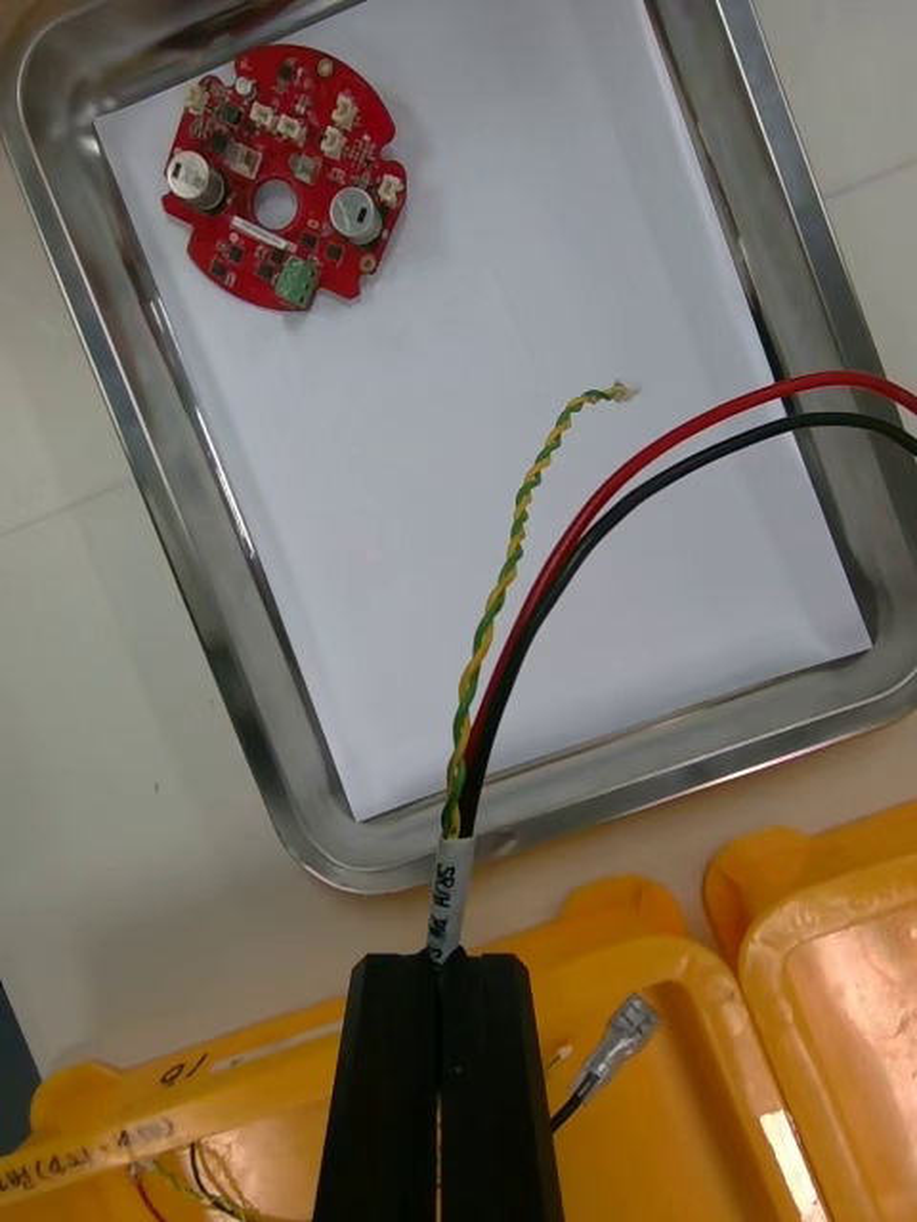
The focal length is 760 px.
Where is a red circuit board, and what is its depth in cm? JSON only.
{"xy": [316, 125], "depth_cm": 27.6}
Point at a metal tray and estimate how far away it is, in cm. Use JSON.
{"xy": [58, 69], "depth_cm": 27.8}
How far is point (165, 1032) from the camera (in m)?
0.33
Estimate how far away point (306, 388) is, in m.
0.30
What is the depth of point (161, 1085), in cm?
29.2
